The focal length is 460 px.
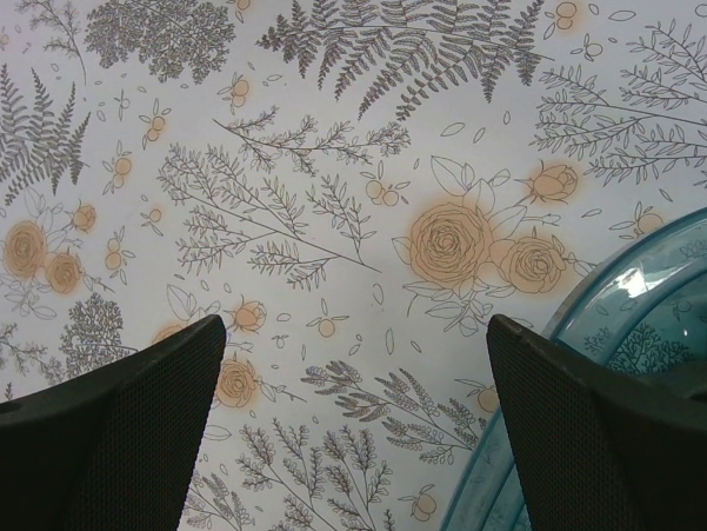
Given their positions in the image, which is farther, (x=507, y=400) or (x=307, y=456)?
(x=307, y=456)

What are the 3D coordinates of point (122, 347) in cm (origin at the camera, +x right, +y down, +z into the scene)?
(-14.3, 5.1, 28.7)

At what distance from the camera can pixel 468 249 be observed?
0.22 m

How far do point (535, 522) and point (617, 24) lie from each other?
21.5cm

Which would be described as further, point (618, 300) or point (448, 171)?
point (448, 171)

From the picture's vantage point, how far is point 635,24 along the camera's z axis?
0.21m

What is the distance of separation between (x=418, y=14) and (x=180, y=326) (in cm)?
21.9

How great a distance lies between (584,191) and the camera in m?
0.21

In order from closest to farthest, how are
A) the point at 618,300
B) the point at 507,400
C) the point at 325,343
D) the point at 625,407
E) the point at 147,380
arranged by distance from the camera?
the point at 625,407, the point at 147,380, the point at 507,400, the point at 618,300, the point at 325,343

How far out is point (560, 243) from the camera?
0.21m

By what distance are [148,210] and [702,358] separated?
299mm

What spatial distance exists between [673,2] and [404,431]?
0.766ft

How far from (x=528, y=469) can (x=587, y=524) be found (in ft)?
0.10

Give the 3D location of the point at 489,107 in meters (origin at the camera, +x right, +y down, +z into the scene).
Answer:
(0.067, -0.078, 0.226)

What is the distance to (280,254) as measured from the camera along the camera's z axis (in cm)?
25.7

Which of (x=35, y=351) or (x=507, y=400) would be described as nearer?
(x=507, y=400)

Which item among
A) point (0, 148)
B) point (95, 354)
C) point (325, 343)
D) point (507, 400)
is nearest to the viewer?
point (507, 400)

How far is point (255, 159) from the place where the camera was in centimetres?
26.6

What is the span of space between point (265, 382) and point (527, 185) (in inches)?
6.70

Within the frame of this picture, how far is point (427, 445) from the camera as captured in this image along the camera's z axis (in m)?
0.22

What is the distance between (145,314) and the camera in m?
0.28

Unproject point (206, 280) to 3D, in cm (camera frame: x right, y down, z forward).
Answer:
(-8.6, 0.9, 27.1)

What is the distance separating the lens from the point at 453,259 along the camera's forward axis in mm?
226
